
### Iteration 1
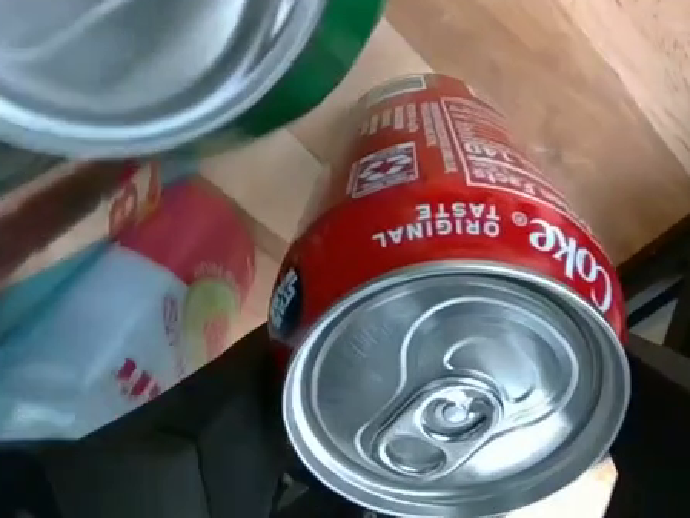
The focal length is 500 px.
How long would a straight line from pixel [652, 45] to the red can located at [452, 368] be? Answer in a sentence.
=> In the real scene, pixel [652, 45] and the red can located at [452, 368] are separated by 15 centimeters, point to point.
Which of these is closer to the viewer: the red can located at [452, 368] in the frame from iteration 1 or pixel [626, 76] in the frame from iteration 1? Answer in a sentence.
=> Between the red can located at [452, 368] in the frame from iteration 1 and pixel [626, 76] in the frame from iteration 1, the one closer to the camera is the red can located at [452, 368] in the frame from iteration 1.
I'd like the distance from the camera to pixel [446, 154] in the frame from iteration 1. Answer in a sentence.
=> Pixel [446, 154] in the frame from iteration 1 is at a depth of 9 centimeters.

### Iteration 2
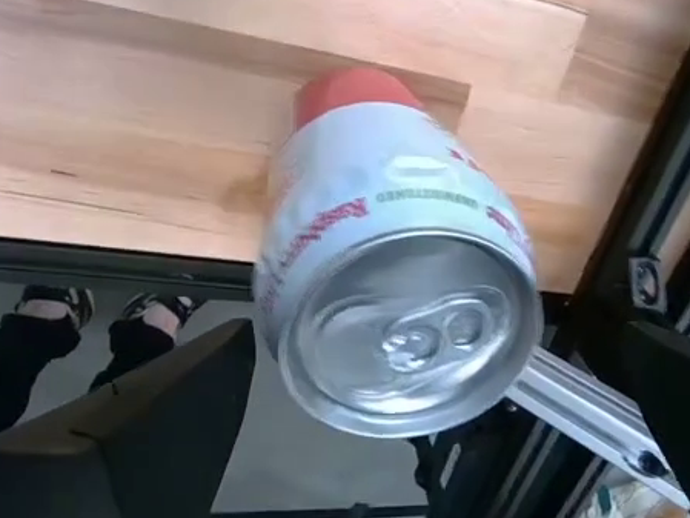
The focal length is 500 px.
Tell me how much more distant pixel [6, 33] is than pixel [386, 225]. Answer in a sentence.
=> Along the optical axis, pixel [6, 33] lies beyond pixel [386, 225] by 8 centimeters.
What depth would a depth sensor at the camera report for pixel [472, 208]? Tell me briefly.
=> The camera's distance to pixel [472, 208] comes out to 10 centimeters.
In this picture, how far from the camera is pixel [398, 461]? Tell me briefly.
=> Along the camera's viewing axis, pixel [398, 461] is 157 centimeters out.
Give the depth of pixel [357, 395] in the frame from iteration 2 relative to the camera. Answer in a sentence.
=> Pixel [357, 395] in the frame from iteration 2 appears at a camera distance of 11 centimeters.

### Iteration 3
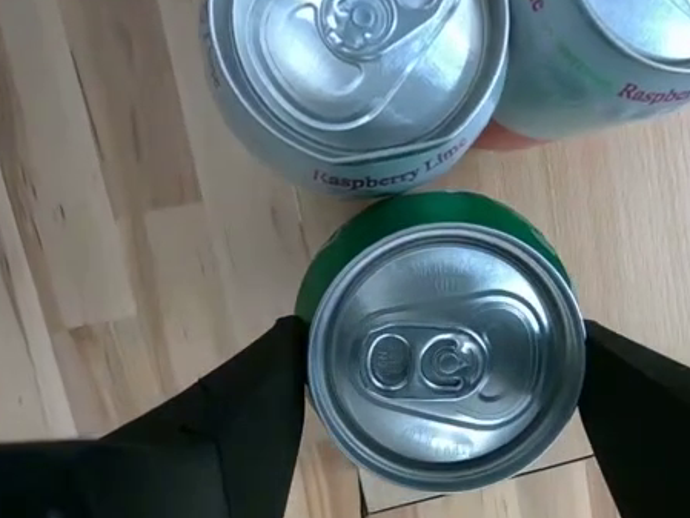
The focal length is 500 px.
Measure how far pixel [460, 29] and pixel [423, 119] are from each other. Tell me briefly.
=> Between pixel [460, 29] and pixel [423, 119], the distance is 2 centimeters.
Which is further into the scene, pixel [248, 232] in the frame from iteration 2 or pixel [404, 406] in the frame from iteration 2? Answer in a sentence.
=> Of the two, pixel [248, 232] in the frame from iteration 2 and pixel [404, 406] in the frame from iteration 2, the farther is pixel [248, 232] in the frame from iteration 2.
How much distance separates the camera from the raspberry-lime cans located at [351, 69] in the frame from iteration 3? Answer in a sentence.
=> The camera's distance to the raspberry-lime cans located at [351, 69] in the frame from iteration 3 comes out to 9 centimeters.
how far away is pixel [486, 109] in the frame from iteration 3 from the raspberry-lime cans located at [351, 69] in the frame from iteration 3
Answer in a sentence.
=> The straight-line distance between the raspberry-lime cans located at [351, 69] in the frame from iteration 3 and pixel [486, 109] in the frame from iteration 3 is 3 centimeters.
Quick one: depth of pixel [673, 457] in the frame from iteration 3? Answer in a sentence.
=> The distance from the camera to pixel [673, 457] in the frame from iteration 3 is 7 centimeters.
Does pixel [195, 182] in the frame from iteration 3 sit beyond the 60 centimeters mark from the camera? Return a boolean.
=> False
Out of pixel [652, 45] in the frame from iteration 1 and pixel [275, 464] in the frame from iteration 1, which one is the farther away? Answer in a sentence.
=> Out of pixel [652, 45] in the frame from iteration 1 and pixel [275, 464] in the frame from iteration 1, the one further from the camera is pixel [652, 45] in the frame from iteration 1.
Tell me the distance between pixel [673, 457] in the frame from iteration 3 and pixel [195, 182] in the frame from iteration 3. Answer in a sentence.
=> Between pixel [673, 457] in the frame from iteration 3 and pixel [195, 182] in the frame from iteration 3, the distance is 24 centimeters.
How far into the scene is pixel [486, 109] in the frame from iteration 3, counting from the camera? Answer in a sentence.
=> Relative to the camera, pixel [486, 109] in the frame from iteration 3 sits at a depth of 9 centimeters.
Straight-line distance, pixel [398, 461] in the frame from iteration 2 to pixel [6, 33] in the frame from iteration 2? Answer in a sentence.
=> The segment joining pixel [398, 461] in the frame from iteration 2 and pixel [6, 33] in the frame from iteration 2 has a length of 159 centimeters.
